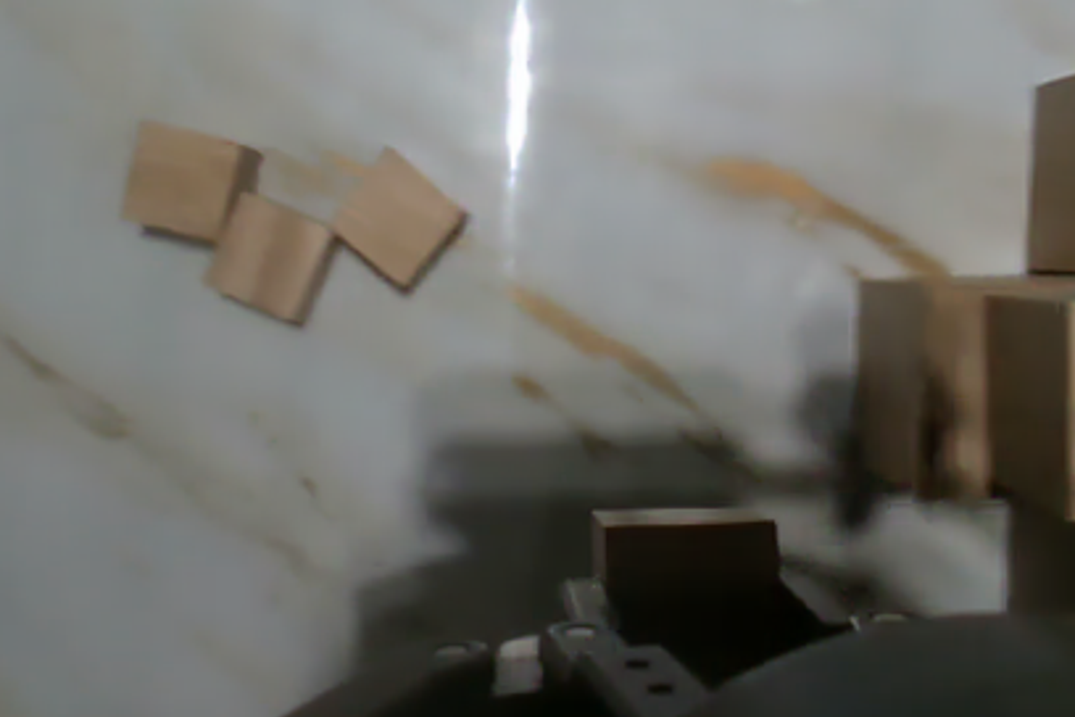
What's the small tan block located at (272, 257)'s width?
1: 1 cm
2: 3 cm
3: 2 cm
4: 6 cm
2
